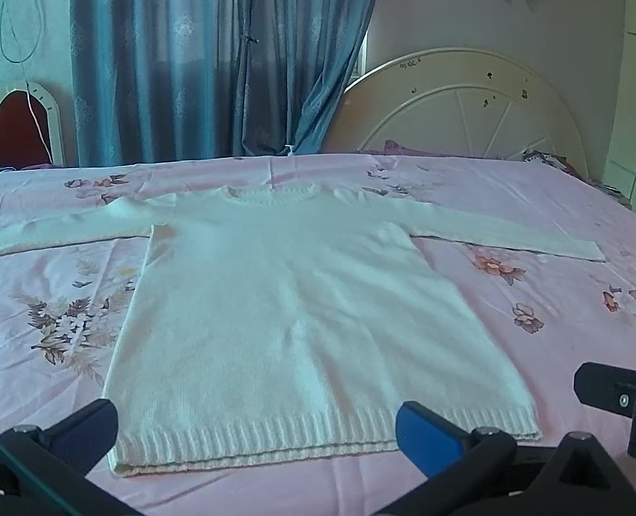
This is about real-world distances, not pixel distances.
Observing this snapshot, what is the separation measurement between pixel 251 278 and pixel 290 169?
43.7 centimetres

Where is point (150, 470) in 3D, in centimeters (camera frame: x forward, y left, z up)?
(25.5, 11.5, -14.8)

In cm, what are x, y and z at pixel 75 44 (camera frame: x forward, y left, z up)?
(148.0, 100.6, 97.3)

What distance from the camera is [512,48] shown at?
1970mm

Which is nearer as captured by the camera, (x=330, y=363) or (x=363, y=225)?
(x=330, y=363)

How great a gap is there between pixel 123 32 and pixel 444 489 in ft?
6.49

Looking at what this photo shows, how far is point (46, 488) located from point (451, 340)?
1.319 feet

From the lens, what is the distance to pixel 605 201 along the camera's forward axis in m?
0.89

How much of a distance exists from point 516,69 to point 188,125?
1751 mm

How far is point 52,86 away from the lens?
62.61 inches

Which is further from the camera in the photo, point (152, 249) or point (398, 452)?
point (152, 249)

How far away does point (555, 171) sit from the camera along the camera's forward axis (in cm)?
106.0

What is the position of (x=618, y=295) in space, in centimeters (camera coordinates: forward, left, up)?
(51.9, -45.0, -4.1)

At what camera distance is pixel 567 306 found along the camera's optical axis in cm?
48.7

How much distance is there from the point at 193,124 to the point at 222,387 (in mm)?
1713

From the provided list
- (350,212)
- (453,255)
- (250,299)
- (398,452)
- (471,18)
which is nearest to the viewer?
(398,452)

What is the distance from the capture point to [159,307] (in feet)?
1.33

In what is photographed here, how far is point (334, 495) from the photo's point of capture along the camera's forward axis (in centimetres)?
25.7

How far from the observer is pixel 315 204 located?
691mm

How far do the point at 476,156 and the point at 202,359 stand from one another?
7.186 ft

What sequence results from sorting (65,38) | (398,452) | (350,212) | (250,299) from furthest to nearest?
(65,38) > (350,212) > (250,299) > (398,452)

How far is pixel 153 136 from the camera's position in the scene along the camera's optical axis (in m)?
1.77

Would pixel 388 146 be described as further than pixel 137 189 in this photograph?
Yes
